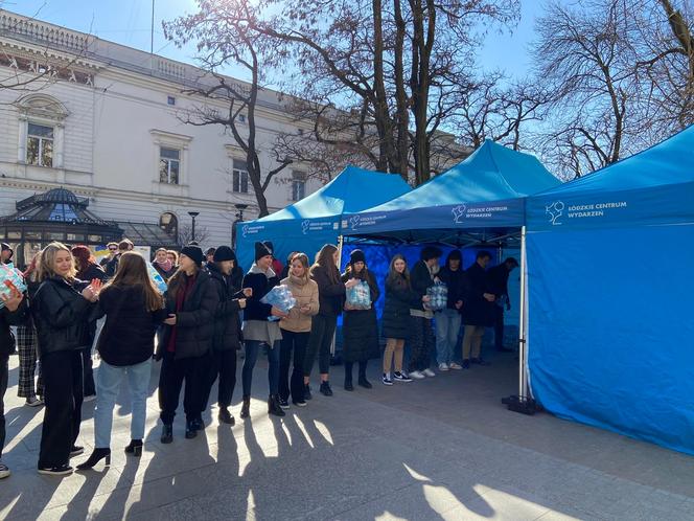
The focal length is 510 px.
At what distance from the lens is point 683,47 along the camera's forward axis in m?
11.5

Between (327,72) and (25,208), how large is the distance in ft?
52.9

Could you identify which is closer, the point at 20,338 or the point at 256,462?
the point at 256,462

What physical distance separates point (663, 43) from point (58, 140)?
25.9 metres

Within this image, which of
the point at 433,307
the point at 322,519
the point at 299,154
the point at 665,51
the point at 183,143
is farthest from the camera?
the point at 183,143

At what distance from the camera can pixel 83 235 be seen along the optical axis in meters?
21.6

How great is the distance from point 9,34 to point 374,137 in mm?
17140

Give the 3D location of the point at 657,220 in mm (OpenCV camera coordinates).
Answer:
(2915, -377, 4770)

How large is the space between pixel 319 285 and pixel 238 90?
27.6 metres

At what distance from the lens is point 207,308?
180 inches

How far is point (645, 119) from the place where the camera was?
11141mm

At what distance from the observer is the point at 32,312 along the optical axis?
3803 millimetres

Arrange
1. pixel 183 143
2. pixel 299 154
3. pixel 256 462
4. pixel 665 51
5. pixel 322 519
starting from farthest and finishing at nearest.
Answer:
pixel 183 143 → pixel 299 154 → pixel 665 51 → pixel 256 462 → pixel 322 519

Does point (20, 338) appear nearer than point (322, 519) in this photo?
No

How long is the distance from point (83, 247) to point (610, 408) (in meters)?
6.13

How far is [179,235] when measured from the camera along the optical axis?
2980cm

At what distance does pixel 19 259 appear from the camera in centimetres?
2127

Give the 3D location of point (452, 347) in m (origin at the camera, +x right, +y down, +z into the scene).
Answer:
(1.67, 1.39, 8.08)

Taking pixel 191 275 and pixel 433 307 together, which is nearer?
pixel 191 275

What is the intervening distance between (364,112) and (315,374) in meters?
11.6

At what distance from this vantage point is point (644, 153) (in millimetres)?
5770

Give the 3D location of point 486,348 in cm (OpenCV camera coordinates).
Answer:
(281, 178, 1023)

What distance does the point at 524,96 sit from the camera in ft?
67.5
